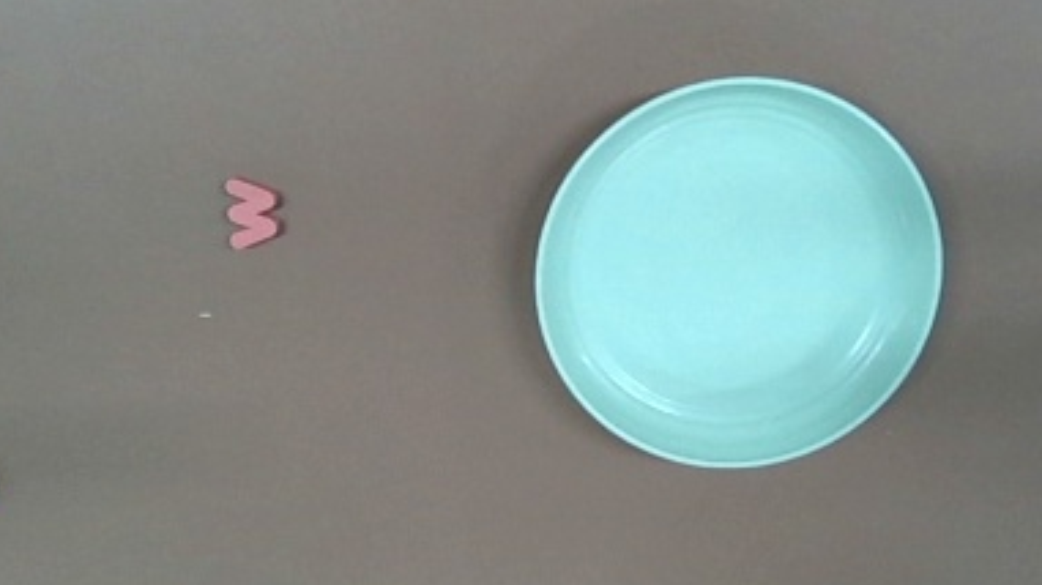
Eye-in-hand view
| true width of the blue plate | 19.7 cm |
